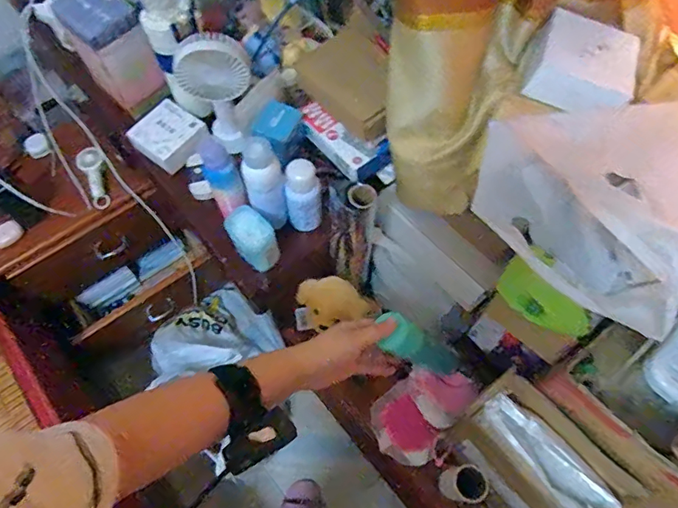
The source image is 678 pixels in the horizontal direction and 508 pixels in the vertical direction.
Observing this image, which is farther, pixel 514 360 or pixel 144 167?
pixel 144 167

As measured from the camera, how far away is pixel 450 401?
29.22 inches

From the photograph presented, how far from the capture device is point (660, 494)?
0.53 meters

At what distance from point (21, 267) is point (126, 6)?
60.4cm

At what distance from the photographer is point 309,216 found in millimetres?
691

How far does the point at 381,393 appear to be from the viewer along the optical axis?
30.62 inches

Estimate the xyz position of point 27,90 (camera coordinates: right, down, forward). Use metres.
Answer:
(-0.701, -0.369, 1.041)

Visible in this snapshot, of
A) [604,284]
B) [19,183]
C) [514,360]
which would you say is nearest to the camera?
[604,284]

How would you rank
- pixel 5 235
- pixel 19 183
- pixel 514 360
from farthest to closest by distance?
pixel 19 183
pixel 5 235
pixel 514 360

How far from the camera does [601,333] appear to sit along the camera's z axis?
0.54m

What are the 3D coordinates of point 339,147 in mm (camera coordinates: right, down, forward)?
(0, -151, 685)

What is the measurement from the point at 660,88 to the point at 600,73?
0.325ft

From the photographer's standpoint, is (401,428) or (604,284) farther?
(401,428)

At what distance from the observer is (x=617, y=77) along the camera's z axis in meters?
0.54

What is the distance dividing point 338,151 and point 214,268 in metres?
0.73

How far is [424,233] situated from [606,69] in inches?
11.24

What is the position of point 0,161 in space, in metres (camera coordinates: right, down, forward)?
(-0.781, -0.214, 1.064)

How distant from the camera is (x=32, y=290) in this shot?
3.469 ft

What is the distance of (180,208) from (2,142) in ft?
1.37

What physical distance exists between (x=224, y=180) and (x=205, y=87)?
16.0 cm

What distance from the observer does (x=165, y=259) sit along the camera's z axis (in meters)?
1.32

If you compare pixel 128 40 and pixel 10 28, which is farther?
pixel 10 28

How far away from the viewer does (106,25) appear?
72.9cm
